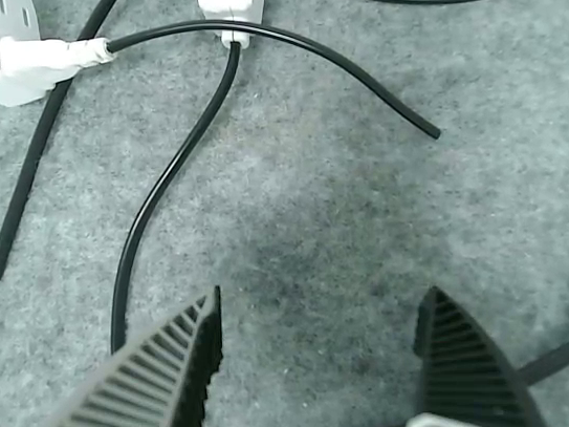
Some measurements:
At what distance from the camera does the plug at (x=47, y=57) appear in centimetres? Number only.

16.9

which is nearer, the spot at pixel (x=366, y=379) or the spot at pixel (x=478, y=66)

spot at pixel (x=366, y=379)

Camera distance of the spot at pixel (x=103, y=153) in centimetres? Number only.

18.6

In this picture, how far from the camera is the spot at pixel (x=477, y=155) in centimetres? Number only.

16.8

how far away is the spot at pixel (x=284, y=331) from the camera in this shot
I need it in centimetres. Number only.

16.0

Find the depth of the spot at pixel (x=294, y=219). I need it in centimetres. Number only.

17.0

